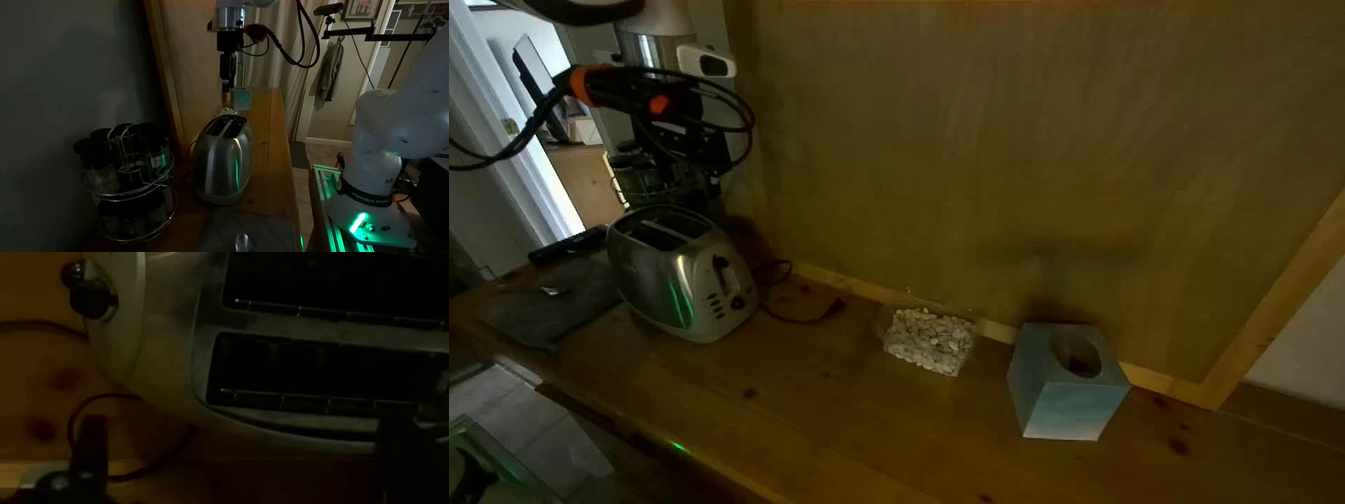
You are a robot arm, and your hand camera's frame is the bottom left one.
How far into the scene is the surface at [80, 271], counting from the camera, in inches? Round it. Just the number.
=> 13
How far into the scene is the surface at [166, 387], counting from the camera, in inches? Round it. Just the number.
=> 10
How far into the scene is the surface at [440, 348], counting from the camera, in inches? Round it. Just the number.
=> 11
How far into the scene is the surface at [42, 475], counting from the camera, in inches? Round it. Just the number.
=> 17
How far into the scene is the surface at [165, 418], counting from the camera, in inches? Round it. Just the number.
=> 18
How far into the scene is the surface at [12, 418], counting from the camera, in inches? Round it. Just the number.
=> 17
